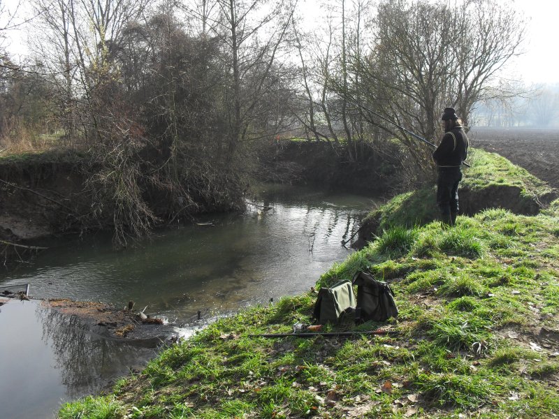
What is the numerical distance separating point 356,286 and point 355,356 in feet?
6.13

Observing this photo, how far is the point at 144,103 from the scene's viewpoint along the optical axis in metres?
15.5

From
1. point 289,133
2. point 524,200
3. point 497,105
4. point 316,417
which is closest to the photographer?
point 316,417

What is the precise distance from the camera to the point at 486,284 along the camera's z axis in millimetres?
5223

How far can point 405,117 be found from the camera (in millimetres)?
14695

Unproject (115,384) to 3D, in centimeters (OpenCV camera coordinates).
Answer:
(-214, 228, 550)

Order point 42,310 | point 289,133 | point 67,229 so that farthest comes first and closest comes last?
point 289,133, point 67,229, point 42,310

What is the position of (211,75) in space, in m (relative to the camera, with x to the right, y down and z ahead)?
(-2.72, -5.37, 16.84)

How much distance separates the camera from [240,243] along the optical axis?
45.3ft

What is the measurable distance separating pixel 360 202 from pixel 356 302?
1676 cm

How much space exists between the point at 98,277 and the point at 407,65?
11295mm

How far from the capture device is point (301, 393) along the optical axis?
383 centimetres

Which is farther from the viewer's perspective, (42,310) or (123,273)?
(123,273)

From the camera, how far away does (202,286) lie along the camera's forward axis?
984cm

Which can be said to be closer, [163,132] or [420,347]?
[420,347]

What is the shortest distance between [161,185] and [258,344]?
1119cm

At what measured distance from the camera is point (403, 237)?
305 inches

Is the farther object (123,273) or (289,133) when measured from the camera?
(289,133)

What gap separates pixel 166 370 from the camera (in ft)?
16.8

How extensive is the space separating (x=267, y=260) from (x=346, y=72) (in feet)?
26.6

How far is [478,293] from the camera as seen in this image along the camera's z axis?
497 cm

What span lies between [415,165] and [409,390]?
12730 millimetres

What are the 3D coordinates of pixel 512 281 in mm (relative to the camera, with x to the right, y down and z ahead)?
(2918, 897, 5285)
